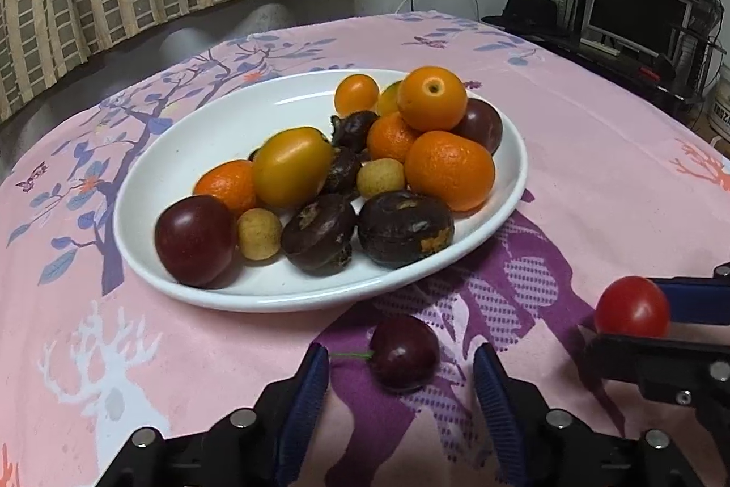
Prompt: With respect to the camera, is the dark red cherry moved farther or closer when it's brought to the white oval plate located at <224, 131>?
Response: farther

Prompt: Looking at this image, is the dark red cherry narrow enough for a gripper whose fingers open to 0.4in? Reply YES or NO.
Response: NO

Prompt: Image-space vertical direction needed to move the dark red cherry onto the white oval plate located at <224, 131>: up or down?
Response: up

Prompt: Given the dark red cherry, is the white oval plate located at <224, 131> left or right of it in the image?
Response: left

